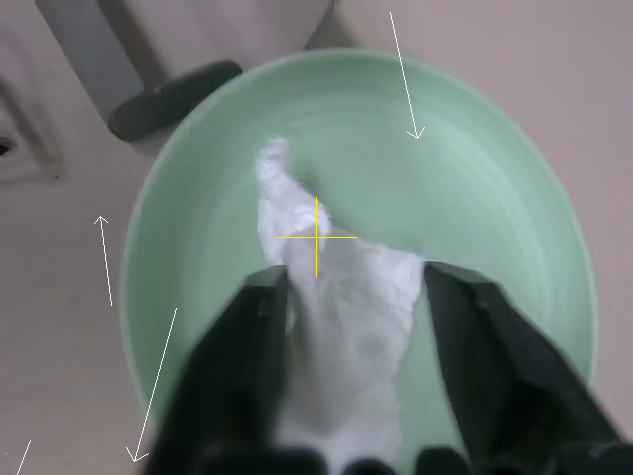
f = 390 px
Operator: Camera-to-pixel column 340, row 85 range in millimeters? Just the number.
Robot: 167
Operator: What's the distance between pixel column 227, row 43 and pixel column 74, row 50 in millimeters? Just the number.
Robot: 61
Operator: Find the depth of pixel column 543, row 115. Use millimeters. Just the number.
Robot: 220
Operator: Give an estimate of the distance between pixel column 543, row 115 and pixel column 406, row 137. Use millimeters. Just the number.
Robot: 98
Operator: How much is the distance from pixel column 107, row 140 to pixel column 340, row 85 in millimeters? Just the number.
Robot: 97
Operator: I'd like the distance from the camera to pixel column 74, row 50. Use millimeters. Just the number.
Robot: 135
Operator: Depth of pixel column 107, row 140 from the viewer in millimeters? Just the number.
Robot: 146
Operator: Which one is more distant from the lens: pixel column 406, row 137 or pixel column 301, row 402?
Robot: pixel column 406, row 137
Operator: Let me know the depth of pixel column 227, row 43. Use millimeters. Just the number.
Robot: 169
